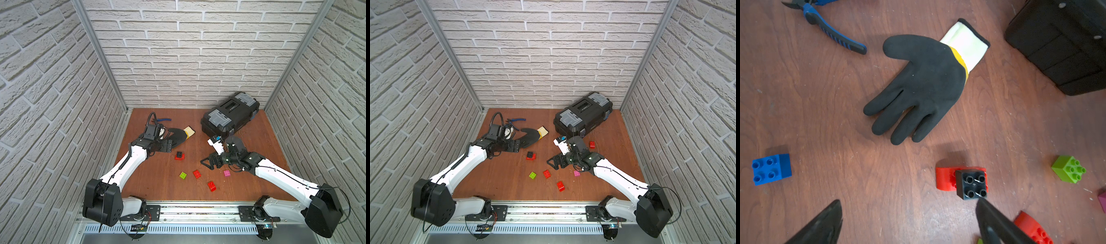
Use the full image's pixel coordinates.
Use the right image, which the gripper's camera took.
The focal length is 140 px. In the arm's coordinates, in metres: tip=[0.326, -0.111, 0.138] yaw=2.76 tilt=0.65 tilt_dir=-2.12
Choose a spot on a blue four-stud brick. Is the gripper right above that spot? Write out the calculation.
Blue four-stud brick: pixel (772, 169)
Spot straight below the gripper: (900, 173)
Gap right in the image ≈ -0.170 m
Gap up in the image ≈ 0.013 m
Image right, in the arm's axes = (cos(yaw), sin(yaw)) = (cos(2.76), sin(2.76)) = (-0.928, 0.372)
Image up, in the arm's axes = (-sin(yaw), cos(yaw)) = (-0.372, -0.928)
Move = gap right × image right + gap up × image up = -0.170 × (-0.928, 0.372) + 0.013 × (-0.372, -0.928) = (0.153, -0.075) m
Goal = tip + move = (0.326, -0.111) + (0.153, -0.075) = (0.479, -0.186) m
Distance to move = √(0.153² + (-0.075)²) = 0.170 m
Lined up (within 0.02 m)? 0.170 ≥ 0.02, so no
